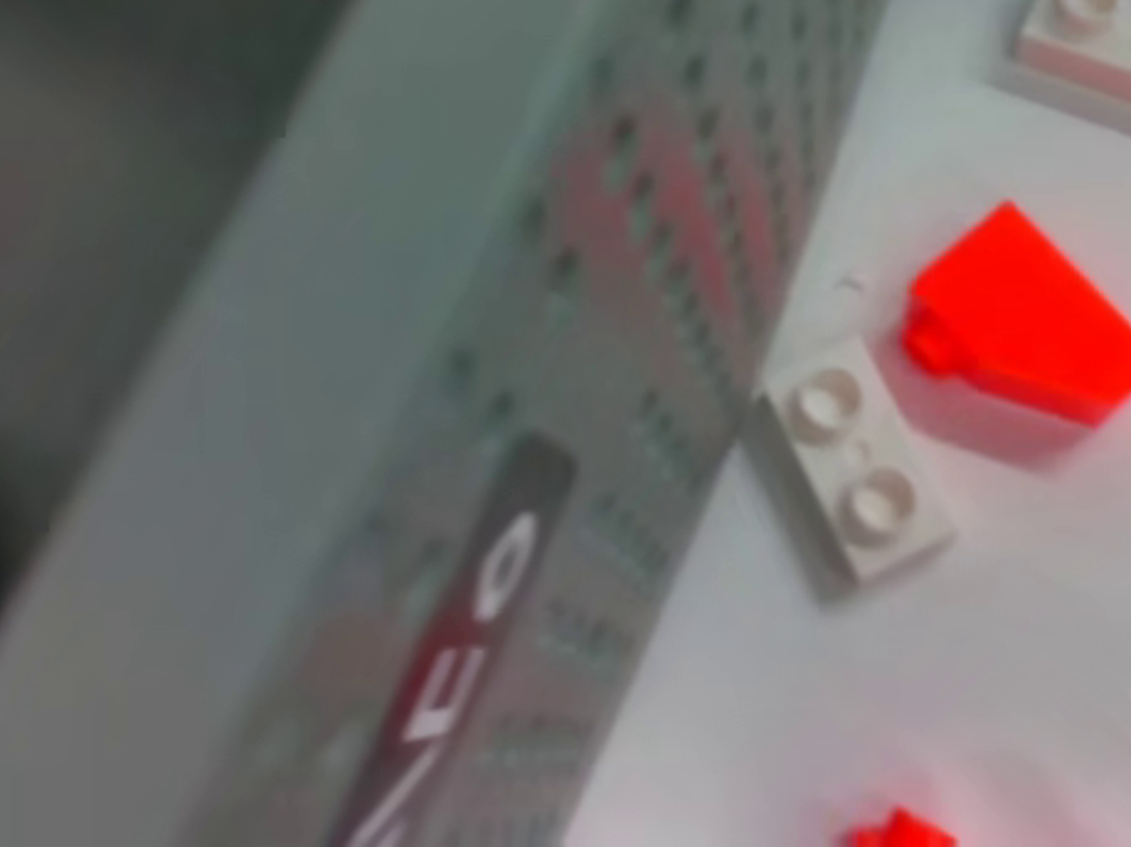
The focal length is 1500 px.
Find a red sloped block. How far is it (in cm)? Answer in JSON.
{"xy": [1001, 316], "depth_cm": 20.6}
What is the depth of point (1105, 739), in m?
0.202
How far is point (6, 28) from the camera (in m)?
0.241
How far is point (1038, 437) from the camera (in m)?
0.215
